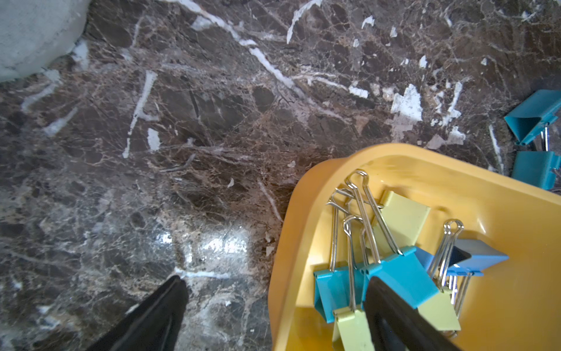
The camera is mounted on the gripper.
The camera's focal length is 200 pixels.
Prompt: Which is farther away in this picture, the spot at (460,247) or the spot at (173,177)?
Response: spot at (460,247)

Prompt: Not the pixel distance, the real one: how far is the spot at (460,247) from the spot at (93,107)? (Unit: cm) A rough figure will do. Digits only.
Response: 31

Prompt: The spot at (388,270) — depth? (Unit: cm) A rough figure will do. Digits only.
Response: 14

